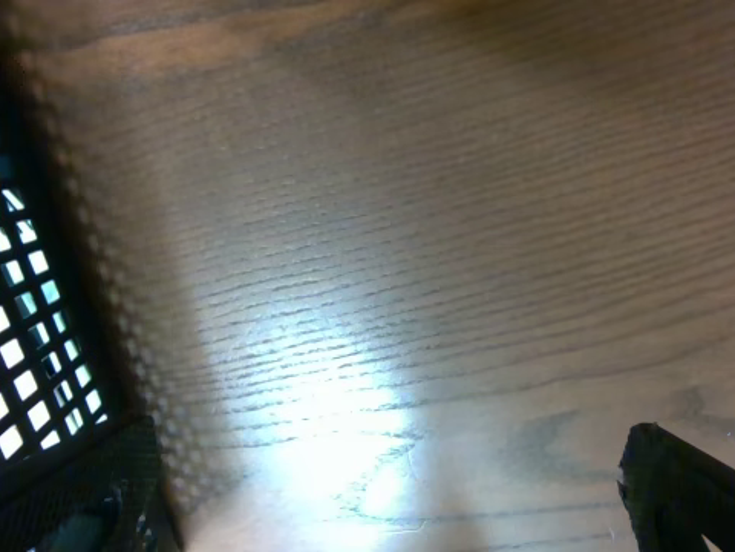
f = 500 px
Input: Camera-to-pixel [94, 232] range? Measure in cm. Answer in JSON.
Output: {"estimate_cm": 21.4}
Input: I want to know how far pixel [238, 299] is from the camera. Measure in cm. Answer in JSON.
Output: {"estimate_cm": 22.0}
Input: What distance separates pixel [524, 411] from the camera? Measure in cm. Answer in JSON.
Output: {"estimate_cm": 22.9}
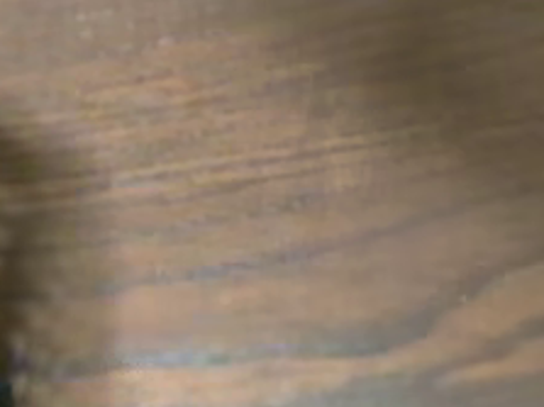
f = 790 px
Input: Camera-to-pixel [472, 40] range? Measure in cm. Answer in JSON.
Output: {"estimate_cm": 28.2}
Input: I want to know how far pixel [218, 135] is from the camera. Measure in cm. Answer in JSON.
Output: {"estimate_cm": 28.7}
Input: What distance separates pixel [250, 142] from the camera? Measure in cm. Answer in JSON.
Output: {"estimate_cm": 28.6}
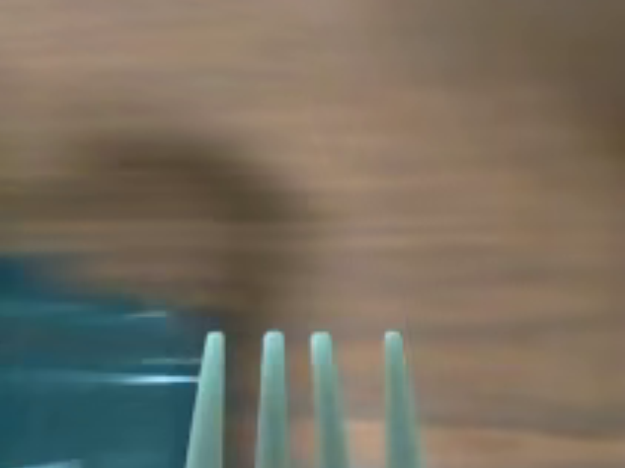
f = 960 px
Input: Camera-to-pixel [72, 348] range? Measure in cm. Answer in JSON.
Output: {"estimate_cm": 29.4}
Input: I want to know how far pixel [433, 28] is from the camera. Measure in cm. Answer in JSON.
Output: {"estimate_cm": 34.3}
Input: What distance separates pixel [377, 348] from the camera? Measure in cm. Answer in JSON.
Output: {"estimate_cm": 32.0}
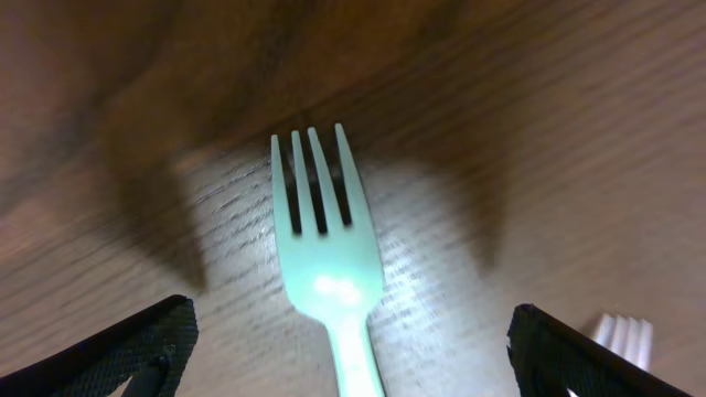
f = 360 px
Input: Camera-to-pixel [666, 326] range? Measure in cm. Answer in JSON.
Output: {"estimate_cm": 12.0}
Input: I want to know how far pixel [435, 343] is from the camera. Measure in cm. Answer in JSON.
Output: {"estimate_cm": 11.8}
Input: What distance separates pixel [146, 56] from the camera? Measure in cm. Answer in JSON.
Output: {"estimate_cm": 7.7}
